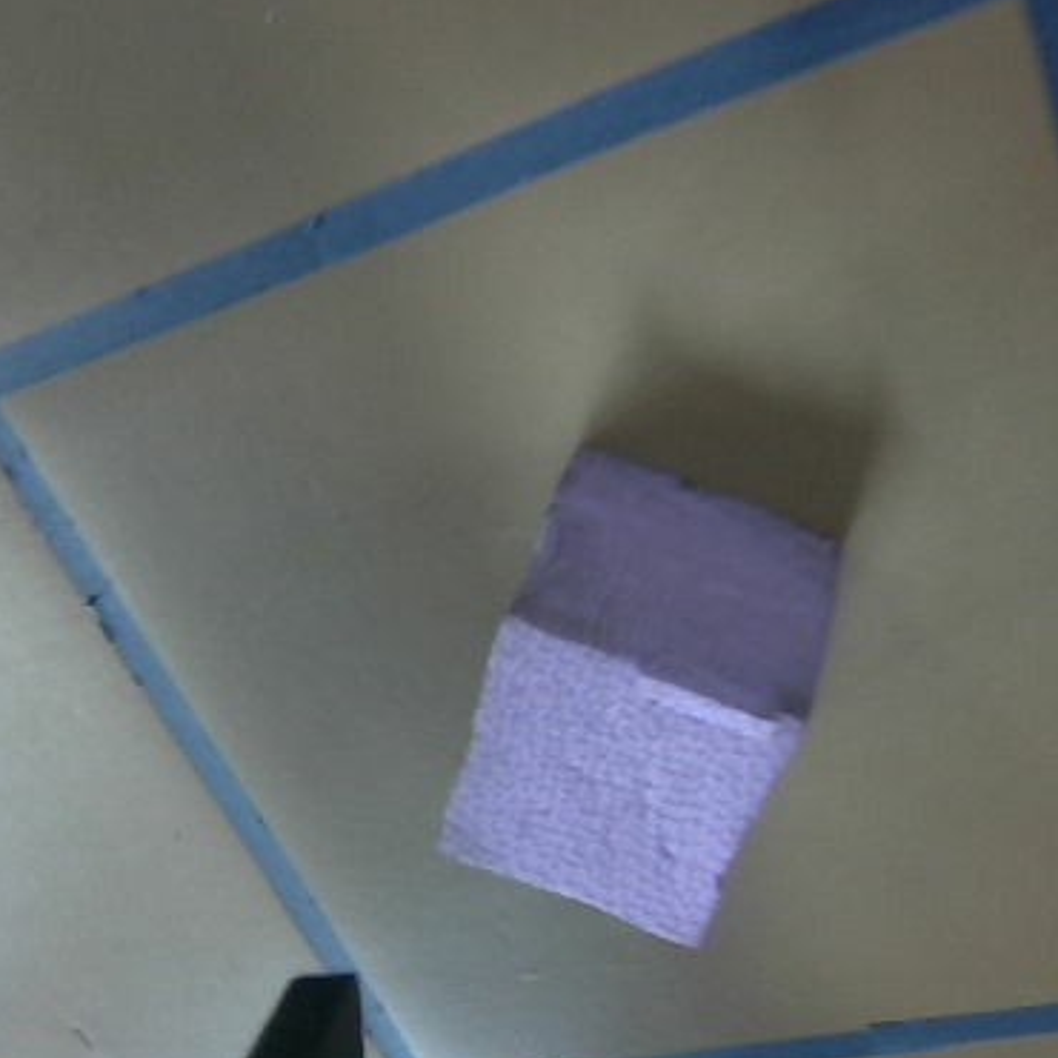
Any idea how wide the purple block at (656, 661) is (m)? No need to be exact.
That'd be about 0.05 m.
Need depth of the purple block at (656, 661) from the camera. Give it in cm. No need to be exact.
That's 22 cm.
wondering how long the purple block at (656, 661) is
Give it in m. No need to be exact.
0.08 m.
